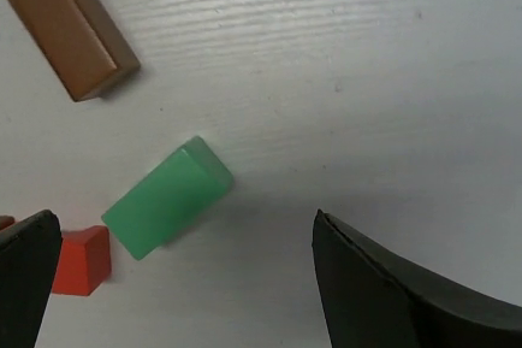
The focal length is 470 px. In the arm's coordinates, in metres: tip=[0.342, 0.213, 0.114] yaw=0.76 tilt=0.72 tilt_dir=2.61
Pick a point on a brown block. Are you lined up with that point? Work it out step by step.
Brown block: pixel (63, 13)
Where the gripper would land if lowered straight down: (238, 167)
Gap right in the image ≈ -0.078 m
Gap up in the image ≈ 0.074 m
Image right, in the arm's axes = (cos(yaw), sin(yaw)) = (cos(0.76), sin(0.76)) = (0.725, 0.689)
Image up, in the arm's axes = (-sin(yaw), cos(yaw)) = (-0.689, 0.725)
Move = gap right × image right + gap up × image up = -0.078 × (0.725, 0.689) + 0.074 × (-0.689, 0.725) = (-0.108, 0.000) m
Goal = tip + move = (0.342, 0.213) + (-0.108, 0.000) = (0.234, 0.213) m
Distance to move = √((-0.108)² + 0.000²) = 0.108 m
Lined up (within 0.02 m)? 0.108 ≥ 0.02, so no
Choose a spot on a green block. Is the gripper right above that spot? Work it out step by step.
Green block: pixel (190, 180)
Where the gripper would land if lowered straight down: (238, 167)
Gap right in the image ≈ -0.018 m
Gap up in the image ≈ -0.001 m
Image right, in the arm's axes = (cos(yaw), sin(yaw)) = (cos(0.76), sin(0.76)) = (0.725, 0.689)
Image up, in the arm's axes = (-sin(yaw), cos(yaw)) = (-0.689, 0.725)
Move = gap right × image right + gap up × image up = -0.018 × (0.725, 0.689) + (-0.001) × (-0.689, 0.725) = (-0.012, -0.013) m
Goal = tip + move = (0.342, 0.213) + (-0.012, -0.013) = (0.330, 0.200) m
Distance to move = √((-0.012)² + (-0.013)²) = 0.018 m
Lined up (within 0.02 m)? 0.018 < 0.02, so yes
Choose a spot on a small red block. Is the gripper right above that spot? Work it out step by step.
Small red block: pixel (83, 267)
Where the gripper would land if lowered straight down: (238, 167)
Gap right in the image ≈ -0.075 m
Gap up in the image ≈ -0.051 m
Image right, in the arm's axes = (cos(yaw), sin(yaw)) = (cos(0.76), sin(0.76)) = (0.725, 0.689)
Image up, in the arm's axes = (-sin(yaw), cos(yaw)) = (-0.689, 0.725)
Move = gap right × image right + gap up × image up = -0.075 × (0.725, 0.689) + (-0.051) × (-0.689, 0.725) = (-0.019, -0.089) m
Goal = tip + move = (0.342, 0.213) + (-0.019, -0.089) = (0.323, 0.124) m
Distance to move = √((-0.019)² + (-0.089)²) = 0.091 m
Lined up (within 0.02 m)? 0.091 ≥ 0.02, so no
